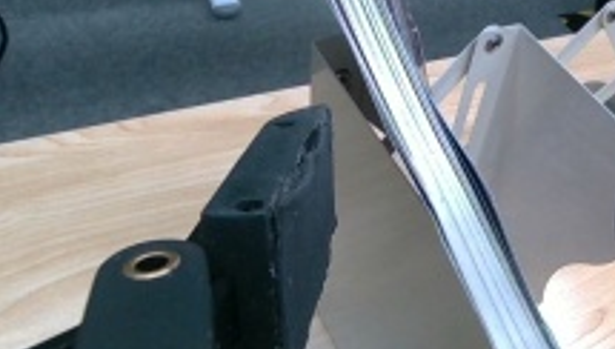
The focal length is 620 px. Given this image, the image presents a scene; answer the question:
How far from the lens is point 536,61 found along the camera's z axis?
0.26 metres

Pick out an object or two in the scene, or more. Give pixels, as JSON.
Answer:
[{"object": "magazine", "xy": [441, 164]}]

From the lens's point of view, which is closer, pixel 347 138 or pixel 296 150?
pixel 296 150

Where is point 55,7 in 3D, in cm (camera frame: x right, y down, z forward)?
(-58.7, -40.2, 156.8)

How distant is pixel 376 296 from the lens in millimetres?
245

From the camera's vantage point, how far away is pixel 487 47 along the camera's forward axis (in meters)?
0.27

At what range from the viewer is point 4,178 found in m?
0.40

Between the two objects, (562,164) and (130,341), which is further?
(562,164)

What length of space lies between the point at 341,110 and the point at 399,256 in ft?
0.18

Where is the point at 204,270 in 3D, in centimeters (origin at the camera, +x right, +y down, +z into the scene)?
(-1.0, 1.0, 7.0)

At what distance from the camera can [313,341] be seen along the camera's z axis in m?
0.34

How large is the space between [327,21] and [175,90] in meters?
0.43

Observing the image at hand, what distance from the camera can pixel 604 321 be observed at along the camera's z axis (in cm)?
34.0

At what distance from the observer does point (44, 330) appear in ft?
1.12

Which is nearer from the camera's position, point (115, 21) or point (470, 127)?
point (470, 127)

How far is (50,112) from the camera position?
1.34 meters

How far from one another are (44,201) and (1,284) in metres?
0.05

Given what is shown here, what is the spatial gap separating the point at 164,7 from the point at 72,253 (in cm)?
131.8
